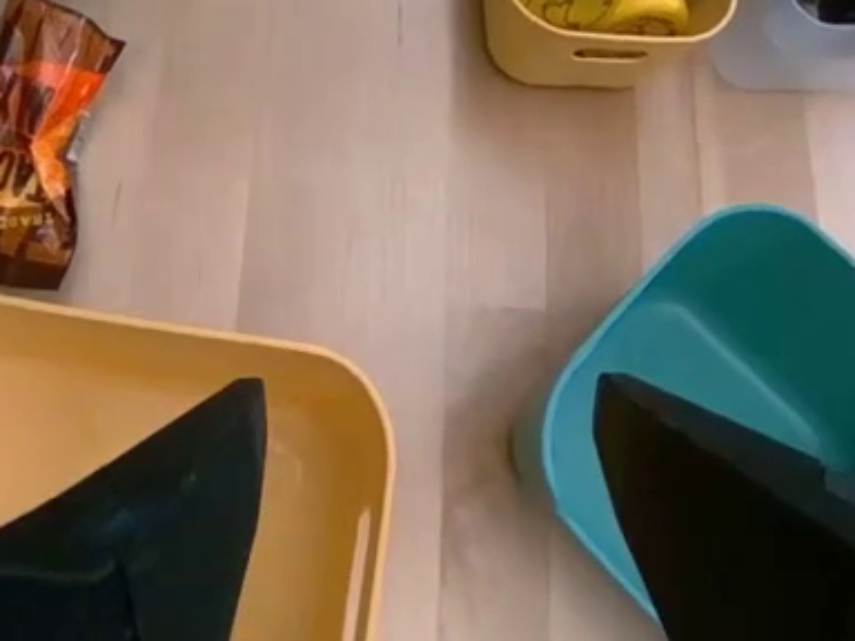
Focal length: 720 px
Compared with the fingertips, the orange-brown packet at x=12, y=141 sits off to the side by 158 mm left.
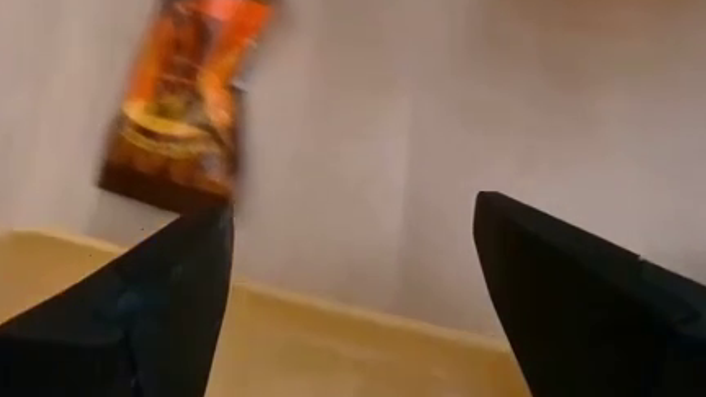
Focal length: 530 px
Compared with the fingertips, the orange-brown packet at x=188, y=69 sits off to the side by 60 mm left.
